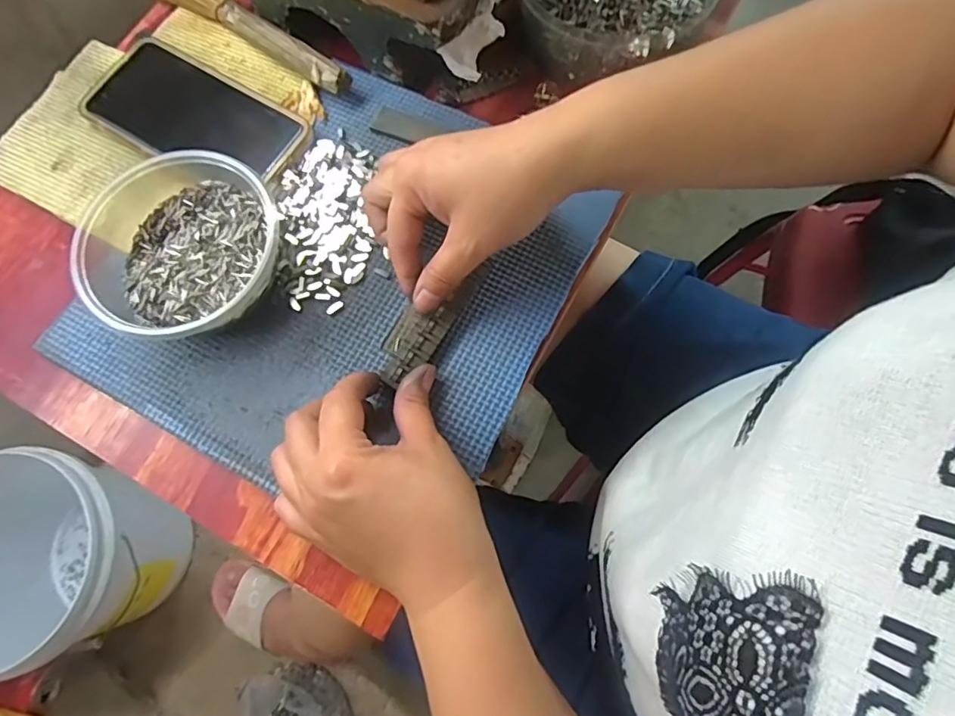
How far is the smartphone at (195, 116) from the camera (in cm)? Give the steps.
Edges: (110, 71), (286, 167)
True size parallel to the image plane: about 13.7 cm
Size in pixels = sqrt((286 - 110)^2 + (167 - 71)^2) = 200 px
Focal length: about 560 px
Depth = focal length * true size / size in pixels = 560 * 13.7 / 200 = 38.4 cm
